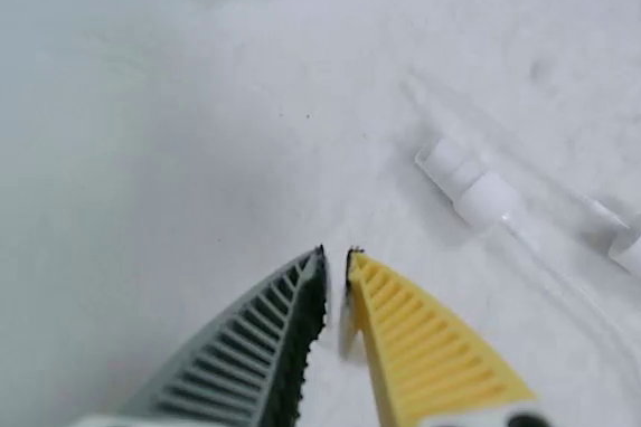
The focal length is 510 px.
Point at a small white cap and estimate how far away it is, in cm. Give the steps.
Location: (481, 196)
Edge pixels: (429, 144), (503, 218)
Size in pixels = √((503 − 429)² + (218 − 144)²) = 105 px
Real size ≈ 4.0 cm
Distance from the camera = focal length × real size ÷ size in pixels = 510 × 4.0 ÷ 105 = 19.4 cm
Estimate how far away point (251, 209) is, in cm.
20.2
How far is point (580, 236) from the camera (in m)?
0.193
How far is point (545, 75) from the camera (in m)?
0.207
